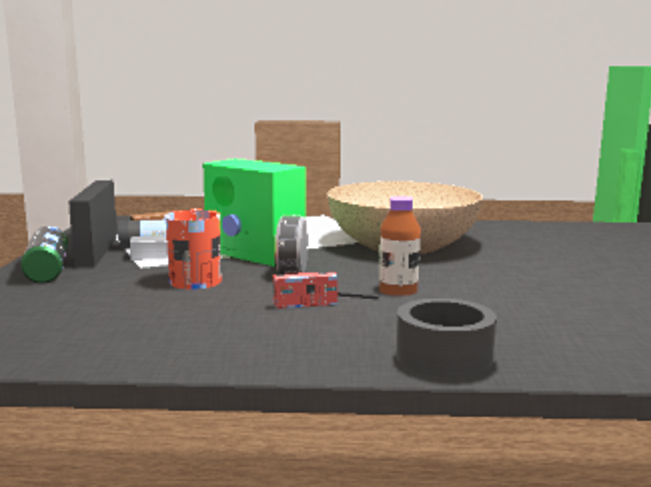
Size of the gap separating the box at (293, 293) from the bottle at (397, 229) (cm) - 7.3cm
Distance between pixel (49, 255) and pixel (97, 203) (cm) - 13.7cm
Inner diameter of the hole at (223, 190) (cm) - 4.8cm
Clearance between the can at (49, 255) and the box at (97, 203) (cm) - 1.0cm
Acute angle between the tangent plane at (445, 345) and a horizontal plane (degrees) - 90°
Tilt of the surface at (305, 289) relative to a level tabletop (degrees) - 90°
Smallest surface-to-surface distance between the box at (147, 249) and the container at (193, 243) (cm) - 9.0cm
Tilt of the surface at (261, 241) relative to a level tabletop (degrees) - 90°
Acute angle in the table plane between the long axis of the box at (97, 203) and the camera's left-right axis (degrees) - 85°
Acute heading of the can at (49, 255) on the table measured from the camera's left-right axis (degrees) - 74°
